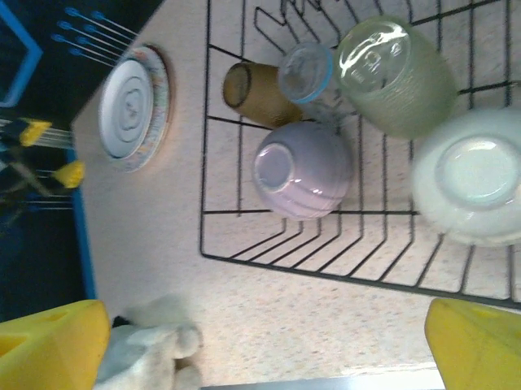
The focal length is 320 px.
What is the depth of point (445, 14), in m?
0.309
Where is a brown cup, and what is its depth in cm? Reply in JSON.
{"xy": [252, 93], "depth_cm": 34.0}
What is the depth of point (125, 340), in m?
0.495
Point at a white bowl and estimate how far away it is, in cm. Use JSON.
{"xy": [472, 175], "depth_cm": 22.0}
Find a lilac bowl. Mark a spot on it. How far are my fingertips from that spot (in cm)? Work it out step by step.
Where the fingertips would meet: pixel (266, 316), depth ≈ 9.3 cm
Lilac bowl: pixel (301, 169), depth ≈ 31.4 cm
Forward = object depth − fingertip depth = 31.4 − 9.3 = 22.1 cm
Right of the fingertips ≈ 3.8 cm
Down from the fingertips ≈ -6.3 cm
Straight-line distance = √(forward² + right² + down²) = √(22.1² + 3.8² + (-6.3)²) = 23.3 cm
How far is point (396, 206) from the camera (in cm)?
33.8
